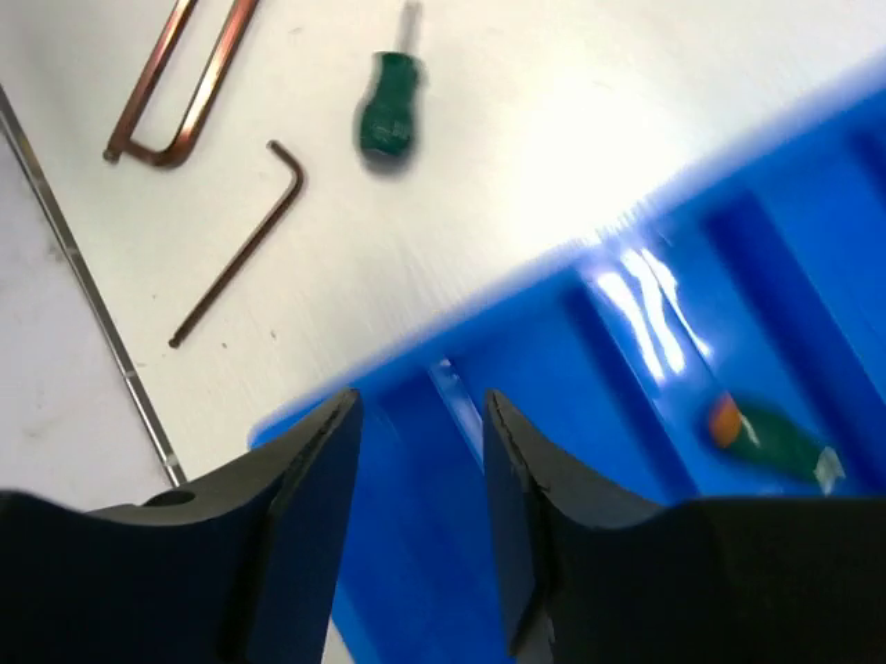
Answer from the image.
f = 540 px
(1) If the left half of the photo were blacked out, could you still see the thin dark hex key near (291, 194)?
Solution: no
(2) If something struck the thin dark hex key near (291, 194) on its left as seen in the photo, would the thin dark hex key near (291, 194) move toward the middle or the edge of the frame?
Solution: the middle
